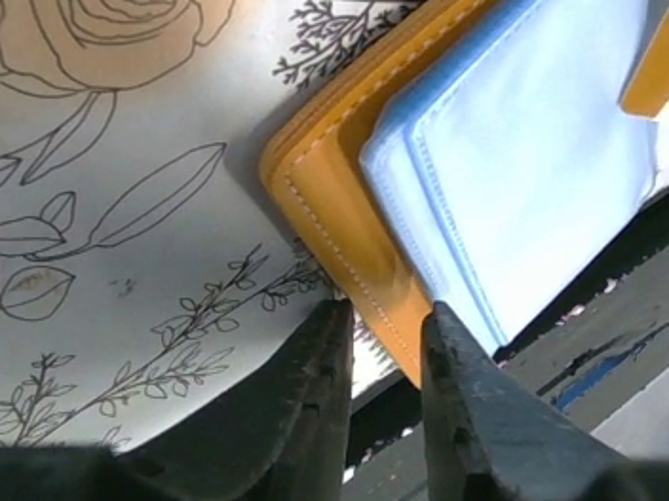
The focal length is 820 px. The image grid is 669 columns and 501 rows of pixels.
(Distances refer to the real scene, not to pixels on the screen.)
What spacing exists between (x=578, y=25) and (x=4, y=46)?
8.5 cm

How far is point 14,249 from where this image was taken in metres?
0.097

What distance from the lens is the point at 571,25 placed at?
0.123m

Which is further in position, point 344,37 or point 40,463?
point 344,37

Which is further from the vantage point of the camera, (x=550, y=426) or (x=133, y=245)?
(x=133, y=245)

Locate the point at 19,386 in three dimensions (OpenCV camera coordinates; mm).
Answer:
(-42, 18, 113)

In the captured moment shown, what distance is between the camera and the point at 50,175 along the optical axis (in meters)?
0.093

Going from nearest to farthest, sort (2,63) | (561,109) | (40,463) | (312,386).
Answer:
1. (40,463)
2. (2,63)
3. (312,386)
4. (561,109)

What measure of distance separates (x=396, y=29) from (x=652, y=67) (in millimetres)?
59

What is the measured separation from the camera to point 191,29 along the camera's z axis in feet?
0.300

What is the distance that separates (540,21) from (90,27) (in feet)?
0.214

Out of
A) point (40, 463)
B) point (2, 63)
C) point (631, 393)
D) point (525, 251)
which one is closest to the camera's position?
point (40, 463)

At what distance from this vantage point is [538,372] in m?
0.255

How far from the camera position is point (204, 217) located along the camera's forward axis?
0.113 m

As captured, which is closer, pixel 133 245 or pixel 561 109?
pixel 133 245

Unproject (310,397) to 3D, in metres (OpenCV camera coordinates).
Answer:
(-0.003, 0.017, 0.098)

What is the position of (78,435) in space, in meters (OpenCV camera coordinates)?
(-0.039, 0.028, 0.129)

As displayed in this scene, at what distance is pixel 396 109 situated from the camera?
0.113 metres

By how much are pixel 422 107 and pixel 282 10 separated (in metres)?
0.025

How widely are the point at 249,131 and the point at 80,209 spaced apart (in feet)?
0.077

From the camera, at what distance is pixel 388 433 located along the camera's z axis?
0.696ft

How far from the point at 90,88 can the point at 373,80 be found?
0.038 meters

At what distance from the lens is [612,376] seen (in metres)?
0.305
